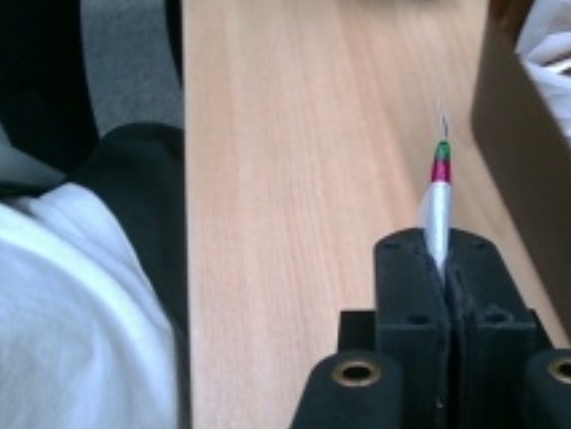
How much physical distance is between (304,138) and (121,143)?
0.12 m

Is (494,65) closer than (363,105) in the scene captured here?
Yes

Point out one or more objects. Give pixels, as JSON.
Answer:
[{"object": "flat sachet", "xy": [438, 202]}]

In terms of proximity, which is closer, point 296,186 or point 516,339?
point 516,339

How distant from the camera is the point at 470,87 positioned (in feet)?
0.91

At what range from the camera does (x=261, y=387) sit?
0.664 feet

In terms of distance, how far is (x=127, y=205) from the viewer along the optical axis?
30.8cm

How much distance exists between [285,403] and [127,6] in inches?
53.22

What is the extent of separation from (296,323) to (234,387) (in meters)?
0.03

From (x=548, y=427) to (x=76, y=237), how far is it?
0.26m

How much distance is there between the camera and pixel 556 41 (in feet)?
0.76

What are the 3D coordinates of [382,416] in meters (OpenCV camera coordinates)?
(0.010, 0.022, 0.061)

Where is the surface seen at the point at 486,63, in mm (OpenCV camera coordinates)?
(79, -60, 222)

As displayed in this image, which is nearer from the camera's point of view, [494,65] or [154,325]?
[494,65]

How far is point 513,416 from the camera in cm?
7.4

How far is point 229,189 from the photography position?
256 mm

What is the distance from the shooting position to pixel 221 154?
0.27 meters

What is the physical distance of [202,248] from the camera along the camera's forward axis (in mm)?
240
